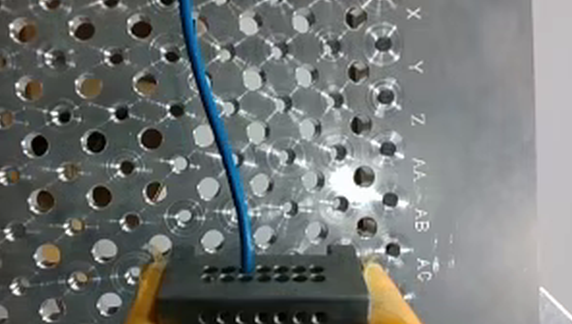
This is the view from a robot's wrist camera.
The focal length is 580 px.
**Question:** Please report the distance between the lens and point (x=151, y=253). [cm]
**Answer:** 21.2 centimeters

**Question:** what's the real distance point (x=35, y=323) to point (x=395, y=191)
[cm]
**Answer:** 14.4 centimeters

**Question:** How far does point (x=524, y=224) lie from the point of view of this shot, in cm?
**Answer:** 24.1 centimeters

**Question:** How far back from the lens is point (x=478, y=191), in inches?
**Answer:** 9.3 inches

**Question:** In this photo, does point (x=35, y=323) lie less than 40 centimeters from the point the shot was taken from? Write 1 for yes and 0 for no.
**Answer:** 1

